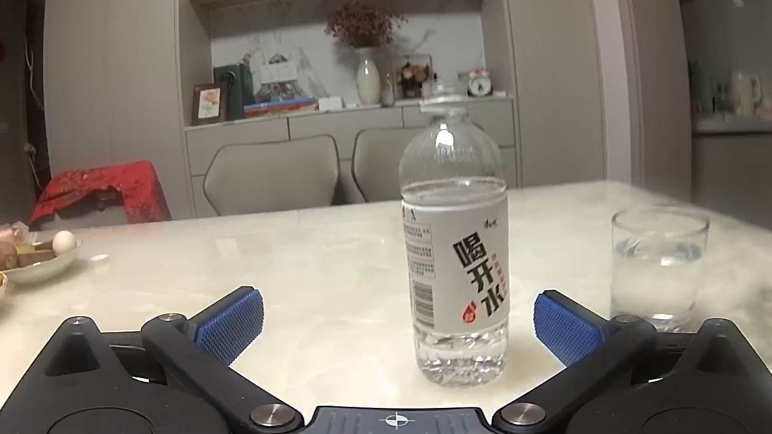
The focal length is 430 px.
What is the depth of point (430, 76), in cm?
174.5
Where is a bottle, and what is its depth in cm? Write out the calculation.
Location: (452, 174)
Edges: (405, 239), (507, 230)
Size in pixels = √((507 - 405)² + (239 - 230)²) = 102 px
True size ≈ 5.5 cm
Distance = focal length × true size / size in pixels = 430 × 5.5 / 102 = 23.2 cm
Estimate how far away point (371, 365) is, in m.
0.270
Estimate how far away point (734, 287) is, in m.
0.286
